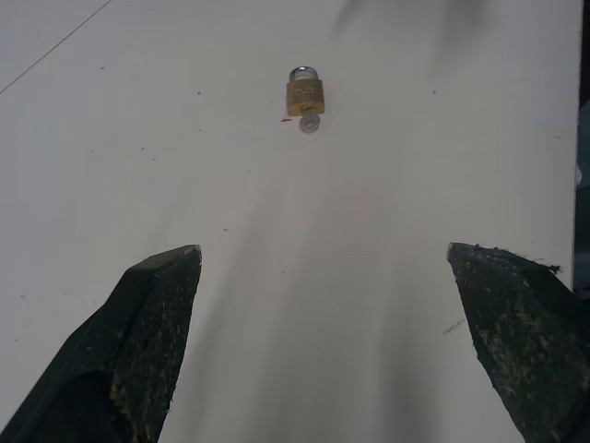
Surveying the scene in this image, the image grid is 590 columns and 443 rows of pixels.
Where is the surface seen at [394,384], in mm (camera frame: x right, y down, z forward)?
(41, 68, 149)

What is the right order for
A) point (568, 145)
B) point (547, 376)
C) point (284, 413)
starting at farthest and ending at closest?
point (568, 145)
point (284, 413)
point (547, 376)

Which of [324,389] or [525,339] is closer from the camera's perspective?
[525,339]

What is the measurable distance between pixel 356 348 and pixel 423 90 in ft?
0.557

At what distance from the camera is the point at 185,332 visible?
0.288 ft

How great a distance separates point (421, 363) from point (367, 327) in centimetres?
2.7

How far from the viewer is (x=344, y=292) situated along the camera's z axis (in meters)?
0.172

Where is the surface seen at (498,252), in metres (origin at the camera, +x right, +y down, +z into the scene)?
(0.048, 0.007, 0.086)

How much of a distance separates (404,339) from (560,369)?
3.90 inches

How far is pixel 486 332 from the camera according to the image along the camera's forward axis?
3.27 inches

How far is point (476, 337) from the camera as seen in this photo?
0.088m

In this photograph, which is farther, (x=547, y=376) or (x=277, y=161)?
(x=277, y=161)

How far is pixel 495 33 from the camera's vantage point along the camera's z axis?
253 mm

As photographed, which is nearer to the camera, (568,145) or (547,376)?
(547,376)

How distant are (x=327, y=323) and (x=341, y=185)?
3.07 inches

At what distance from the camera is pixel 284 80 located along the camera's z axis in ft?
0.820

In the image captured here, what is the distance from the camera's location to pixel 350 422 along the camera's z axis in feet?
0.471

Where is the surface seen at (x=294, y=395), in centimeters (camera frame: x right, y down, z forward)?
(-0.1, 7.3, 15.1)

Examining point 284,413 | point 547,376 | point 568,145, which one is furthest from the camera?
point 568,145

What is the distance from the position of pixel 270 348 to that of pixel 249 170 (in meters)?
0.104

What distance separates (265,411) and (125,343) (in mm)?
106

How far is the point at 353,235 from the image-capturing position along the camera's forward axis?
186 millimetres

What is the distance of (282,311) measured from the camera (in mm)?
170
